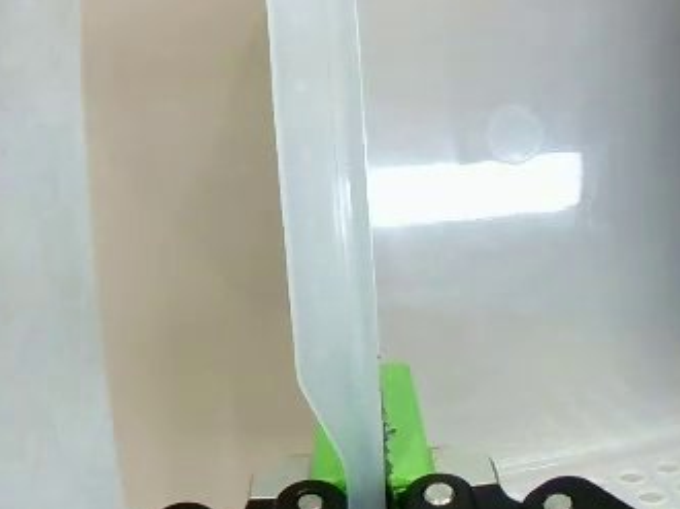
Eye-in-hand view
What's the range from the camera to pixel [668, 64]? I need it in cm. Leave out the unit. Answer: 22.9
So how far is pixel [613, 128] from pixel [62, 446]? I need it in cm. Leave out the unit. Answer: 117.8
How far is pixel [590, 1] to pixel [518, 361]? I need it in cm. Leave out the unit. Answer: 12.2
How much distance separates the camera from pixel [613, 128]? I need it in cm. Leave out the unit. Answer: 23.2
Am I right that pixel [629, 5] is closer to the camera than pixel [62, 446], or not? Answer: Yes.
